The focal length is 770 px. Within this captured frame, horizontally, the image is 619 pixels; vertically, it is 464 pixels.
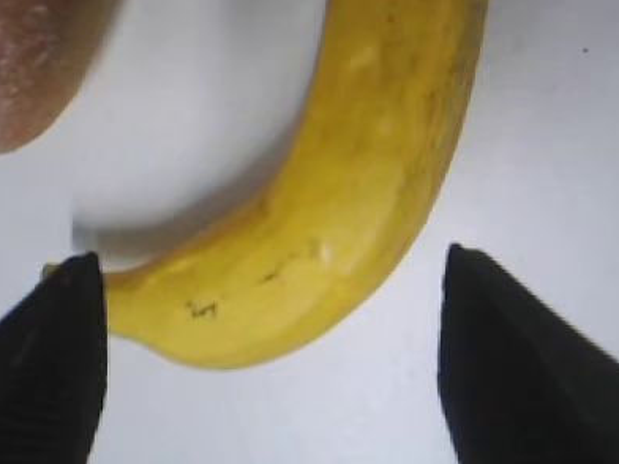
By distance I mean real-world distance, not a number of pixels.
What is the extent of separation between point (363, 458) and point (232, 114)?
0.117 metres

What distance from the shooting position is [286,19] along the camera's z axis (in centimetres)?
22.6

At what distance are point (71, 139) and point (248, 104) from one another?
6.2 centimetres

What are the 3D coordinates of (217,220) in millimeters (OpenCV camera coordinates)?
(-29, -4, 247)

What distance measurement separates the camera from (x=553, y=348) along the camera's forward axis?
92 mm

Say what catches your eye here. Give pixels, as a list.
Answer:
- banana (401,111)

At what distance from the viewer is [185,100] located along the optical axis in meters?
0.239

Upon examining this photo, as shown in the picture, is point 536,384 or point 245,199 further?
point 245,199

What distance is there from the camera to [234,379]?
261 mm

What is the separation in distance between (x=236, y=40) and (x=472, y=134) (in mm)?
76

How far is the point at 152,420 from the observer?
27.1cm

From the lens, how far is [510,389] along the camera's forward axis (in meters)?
0.094

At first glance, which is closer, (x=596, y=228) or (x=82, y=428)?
(x=82, y=428)

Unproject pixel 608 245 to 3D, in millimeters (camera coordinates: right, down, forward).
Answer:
(84, 3, 225)

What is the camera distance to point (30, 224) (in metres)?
0.261

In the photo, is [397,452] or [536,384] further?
[397,452]

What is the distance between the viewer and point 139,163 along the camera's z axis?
248 millimetres
